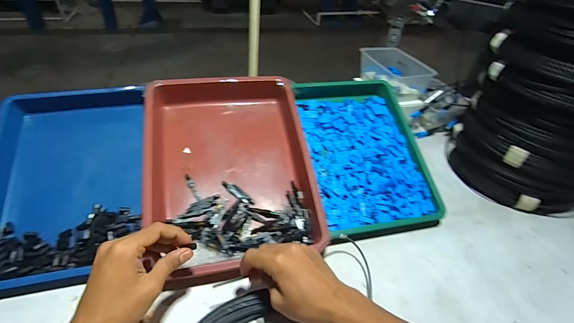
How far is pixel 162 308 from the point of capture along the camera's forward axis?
0.397 meters

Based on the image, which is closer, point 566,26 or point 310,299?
point 310,299

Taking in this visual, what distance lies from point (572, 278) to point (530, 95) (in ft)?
0.966

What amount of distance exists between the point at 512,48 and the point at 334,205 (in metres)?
0.390

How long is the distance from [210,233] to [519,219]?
55.1cm

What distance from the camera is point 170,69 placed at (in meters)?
2.627

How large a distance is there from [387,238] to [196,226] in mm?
323

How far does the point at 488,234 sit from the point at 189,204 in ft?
1.681

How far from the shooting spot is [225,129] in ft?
1.908

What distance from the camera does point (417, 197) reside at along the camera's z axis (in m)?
0.534

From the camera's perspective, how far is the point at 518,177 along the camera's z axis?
1.761 ft

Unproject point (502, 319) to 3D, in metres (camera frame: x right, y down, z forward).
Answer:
(0.298, 0.218, 0.408)

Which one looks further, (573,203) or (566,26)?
(573,203)

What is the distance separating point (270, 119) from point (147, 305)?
15.64 inches

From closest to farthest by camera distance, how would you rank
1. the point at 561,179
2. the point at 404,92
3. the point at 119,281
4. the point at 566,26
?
the point at 119,281 < the point at 566,26 < the point at 561,179 < the point at 404,92

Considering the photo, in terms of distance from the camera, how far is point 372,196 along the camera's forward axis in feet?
1.736

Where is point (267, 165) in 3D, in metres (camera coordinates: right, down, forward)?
(-0.036, 0.007, 0.554)

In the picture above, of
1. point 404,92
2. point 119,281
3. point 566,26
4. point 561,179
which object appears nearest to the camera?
point 119,281

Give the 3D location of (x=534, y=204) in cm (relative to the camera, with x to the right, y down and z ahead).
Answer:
(44.8, 7.7, 53.6)

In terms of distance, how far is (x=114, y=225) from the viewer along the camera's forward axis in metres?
0.456

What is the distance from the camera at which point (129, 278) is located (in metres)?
0.295

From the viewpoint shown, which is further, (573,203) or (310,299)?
(573,203)

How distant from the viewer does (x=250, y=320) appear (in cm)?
38.9
